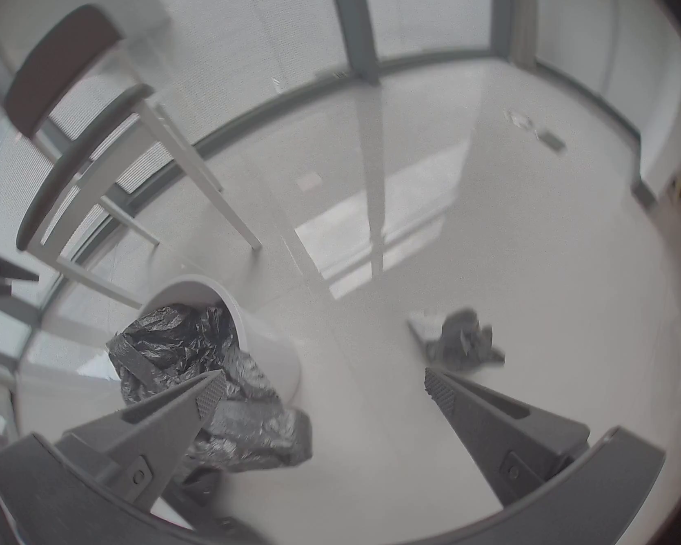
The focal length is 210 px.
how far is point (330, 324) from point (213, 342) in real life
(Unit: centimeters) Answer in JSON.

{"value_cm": 23.6}

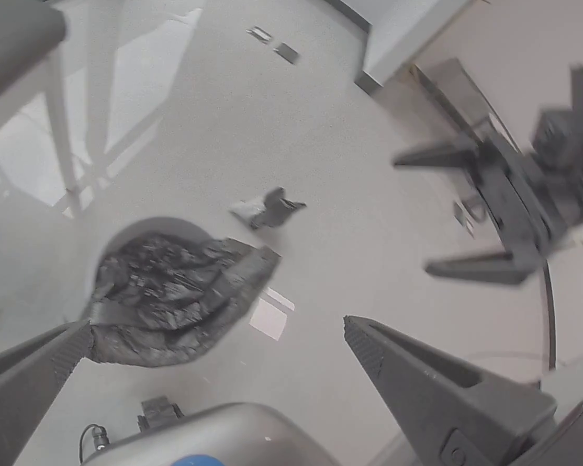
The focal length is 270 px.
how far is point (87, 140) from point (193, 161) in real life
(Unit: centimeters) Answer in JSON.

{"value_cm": 30.5}

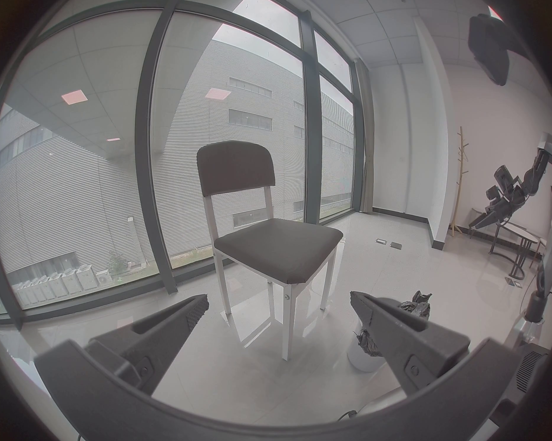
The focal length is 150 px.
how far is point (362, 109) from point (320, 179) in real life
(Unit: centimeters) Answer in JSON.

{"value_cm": 192.5}

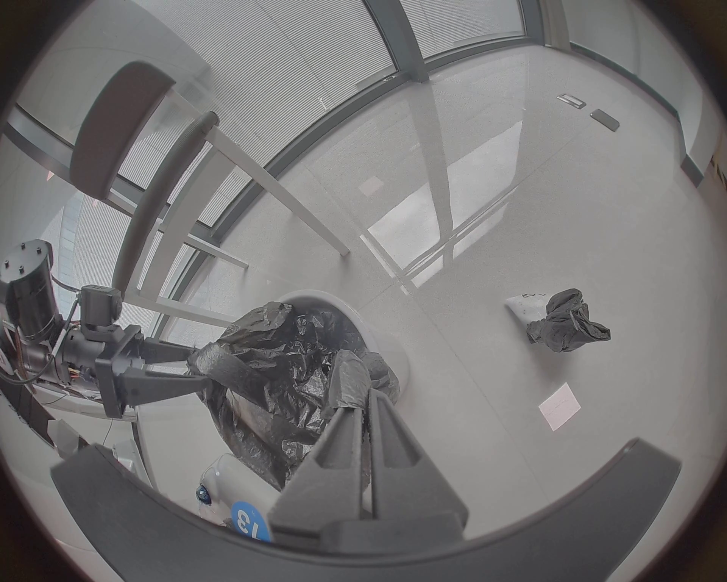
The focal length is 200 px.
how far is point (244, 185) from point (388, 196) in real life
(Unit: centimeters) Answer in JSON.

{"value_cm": 86.0}

